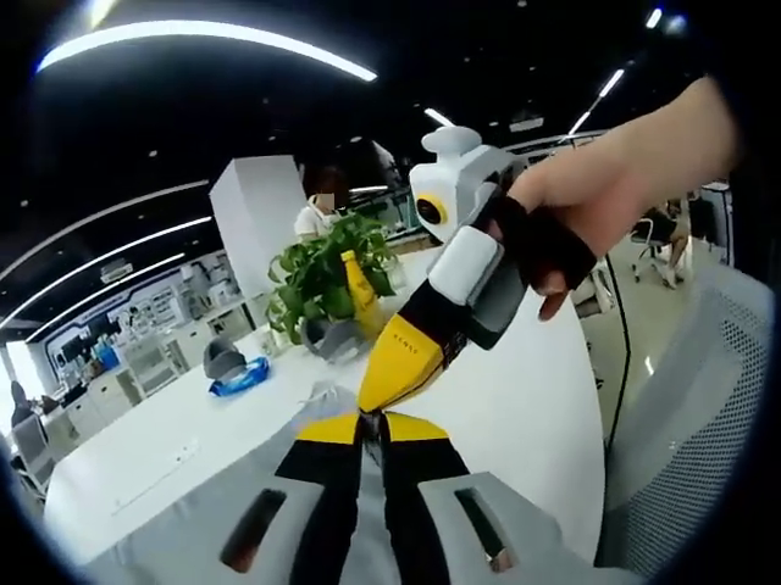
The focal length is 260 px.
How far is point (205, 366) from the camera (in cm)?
55.1
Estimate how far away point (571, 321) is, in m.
0.369
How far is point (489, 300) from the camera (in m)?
0.112
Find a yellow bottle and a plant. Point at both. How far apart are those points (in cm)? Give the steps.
Yellow bottle: at (364, 297), depth ≈ 58.4 cm
Plant: at (313, 291), depth ≈ 59.8 cm
Difference in the image plane ≈ 12.4 cm
Depth difference = 59.8 - 58.4 = 1.4 cm
Total distance = sqrt(difference in the image plane^2 + depth difference^2) = sqrt(12.4^2 + 1.4^2) = 12.5 cm
